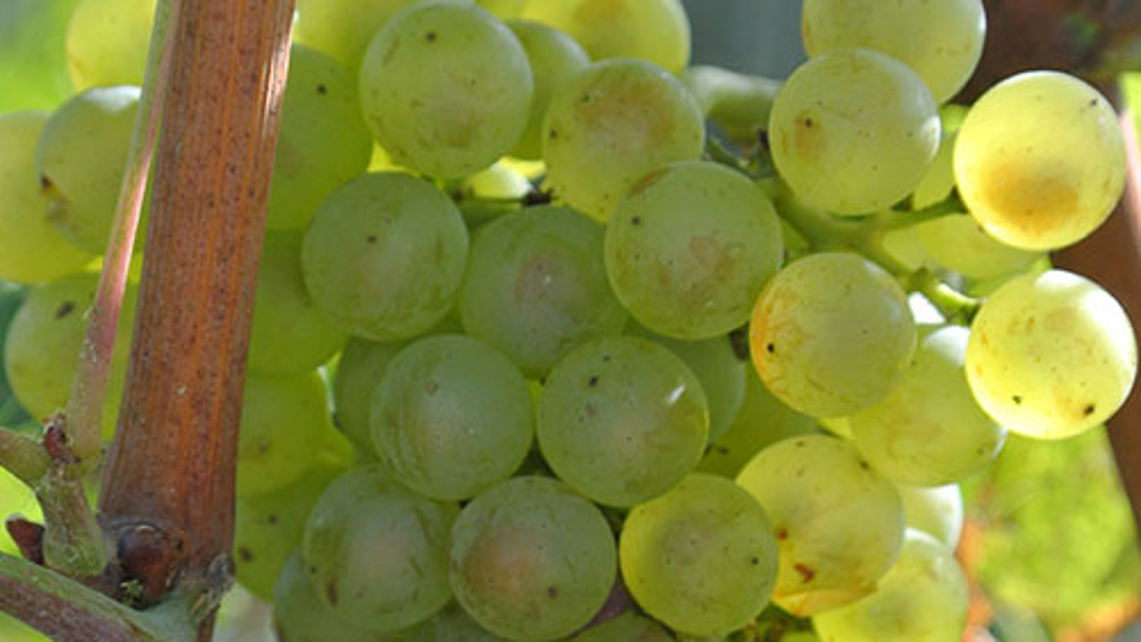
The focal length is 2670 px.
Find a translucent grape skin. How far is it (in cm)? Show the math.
Location: (1051, 356)
Edge pixels: (966, 360), (1137, 349)
Size in the image = √((1137 - 966)² + (360 - 349)²) = 171 px
Real size ≈ 1.4 cm
Depth = focal length · real size / size in the image = 2670 · 1.4 / 171 = 21.9 cm
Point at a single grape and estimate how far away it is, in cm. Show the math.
Location: (315, 137)
Edge pixels: (297, 228), (331, 55)
Size in the image = √((331 - 297)² + (228 - 55)²) = 176 px
Real size ≈ 1.5 cm
Depth = focal length · real size / size in the image = 2670 · 1.5 / 176 = 22.8 cm
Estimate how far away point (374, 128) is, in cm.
22.5
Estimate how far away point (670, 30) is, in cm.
24.2
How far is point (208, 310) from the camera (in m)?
0.205
